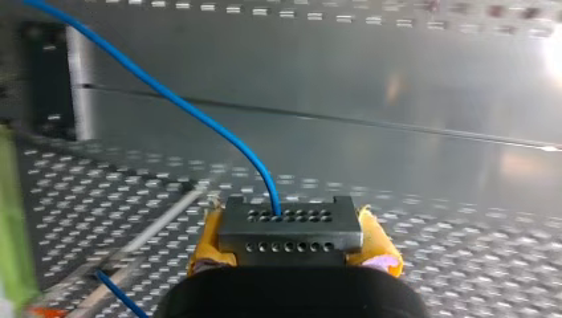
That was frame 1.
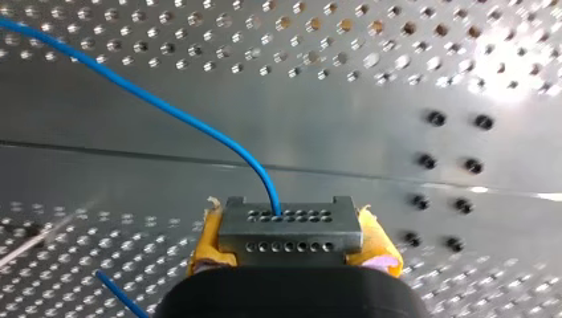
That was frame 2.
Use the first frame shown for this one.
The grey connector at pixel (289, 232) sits 112 millimeters from the camera.
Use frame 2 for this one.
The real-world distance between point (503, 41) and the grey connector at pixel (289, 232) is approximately 216 millimeters.
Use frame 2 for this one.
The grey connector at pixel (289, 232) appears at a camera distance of 112 millimeters.
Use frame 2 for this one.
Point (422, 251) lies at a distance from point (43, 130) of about 307 millimeters.
